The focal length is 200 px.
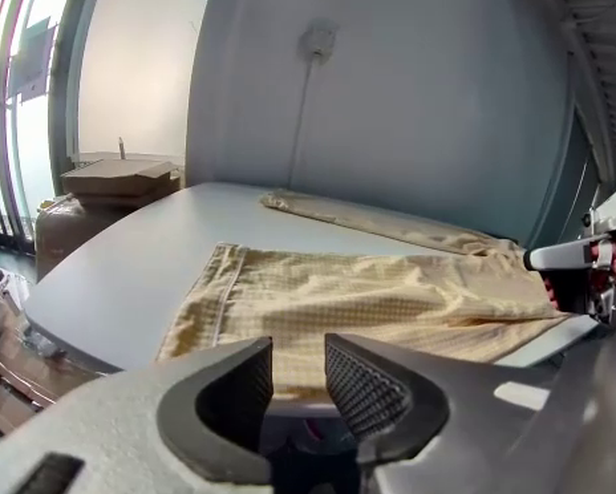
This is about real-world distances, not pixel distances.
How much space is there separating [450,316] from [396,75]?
77.2 cm

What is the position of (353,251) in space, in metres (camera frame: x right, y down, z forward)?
(0.073, 0.008, 0.316)

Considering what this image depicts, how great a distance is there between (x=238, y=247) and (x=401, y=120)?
2.411 feet

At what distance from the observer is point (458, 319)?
0.191 m

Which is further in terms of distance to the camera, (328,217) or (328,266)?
(328,217)

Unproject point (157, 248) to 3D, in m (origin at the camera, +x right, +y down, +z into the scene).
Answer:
(-0.191, 0.003, 0.215)

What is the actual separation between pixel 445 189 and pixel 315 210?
71.4 cm

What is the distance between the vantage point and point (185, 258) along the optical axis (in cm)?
21.2

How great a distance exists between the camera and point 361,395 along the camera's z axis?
0.212ft

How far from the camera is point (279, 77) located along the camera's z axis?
0.494 metres

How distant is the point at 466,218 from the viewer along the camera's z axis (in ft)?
2.969

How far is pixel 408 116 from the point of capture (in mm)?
616

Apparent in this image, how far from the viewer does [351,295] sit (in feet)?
0.615

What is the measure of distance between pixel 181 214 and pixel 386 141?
0.693 metres

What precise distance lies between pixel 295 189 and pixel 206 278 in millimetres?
546

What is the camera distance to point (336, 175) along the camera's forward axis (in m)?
0.680

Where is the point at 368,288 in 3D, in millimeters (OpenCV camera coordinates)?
(69, 48, 223)

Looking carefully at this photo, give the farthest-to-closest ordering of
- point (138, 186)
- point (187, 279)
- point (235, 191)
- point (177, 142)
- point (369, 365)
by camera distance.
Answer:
point (177, 142) > point (235, 191) > point (138, 186) > point (187, 279) > point (369, 365)

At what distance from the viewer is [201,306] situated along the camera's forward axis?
14.9 cm

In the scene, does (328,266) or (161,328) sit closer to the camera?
(161,328)

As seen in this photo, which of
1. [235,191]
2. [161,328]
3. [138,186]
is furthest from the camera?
[235,191]

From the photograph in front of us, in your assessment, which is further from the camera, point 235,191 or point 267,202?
point 235,191

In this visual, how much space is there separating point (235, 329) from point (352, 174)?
2.206 ft
